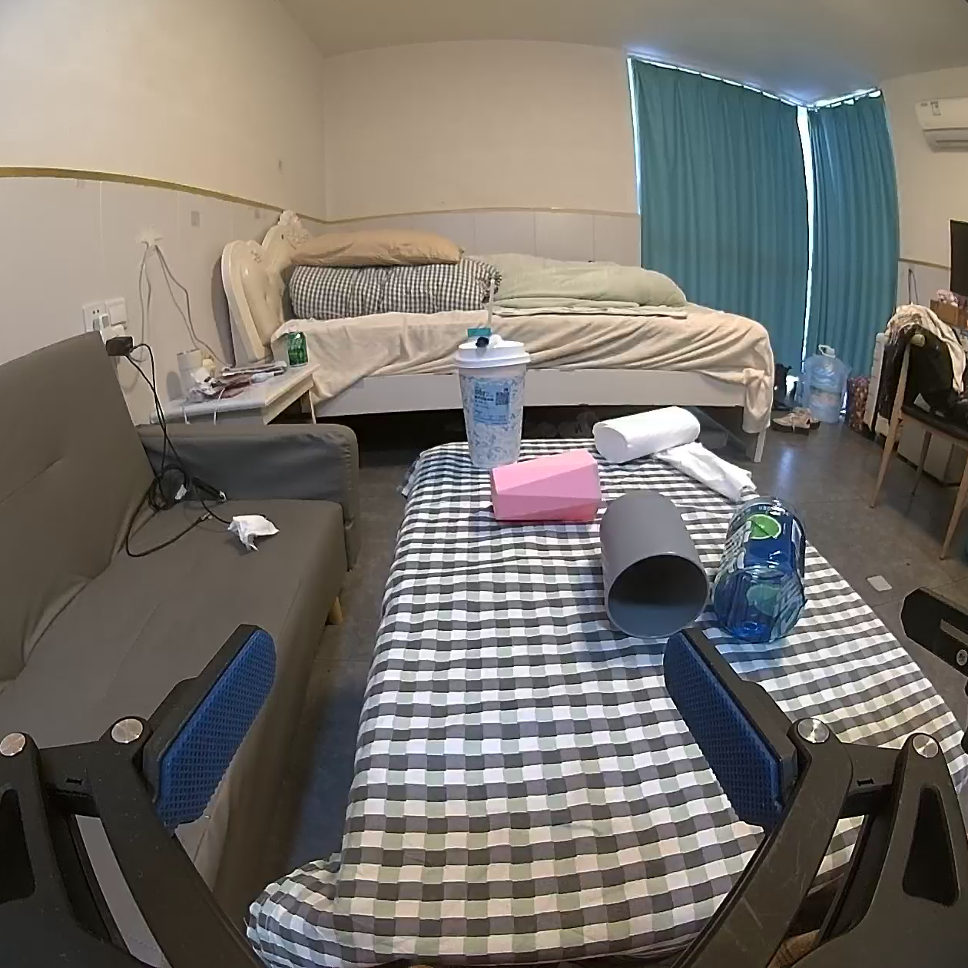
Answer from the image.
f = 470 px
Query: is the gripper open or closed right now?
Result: Open
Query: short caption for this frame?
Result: Gripper facing a checked-cloth table in a bedroom
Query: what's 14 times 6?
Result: 14 times 6 is 84.
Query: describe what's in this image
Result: A gripper with blue pads faces a table covered in a checked cloth holding a paper cup, a pink object, a grey cylinder, a white roll and a blue bottle, with a grey sofa on the left and a bed behind.
Query: Determine whether the object located at (546, 487) is narrower than 10 centimetres. Yes or no?
Result: Yes.
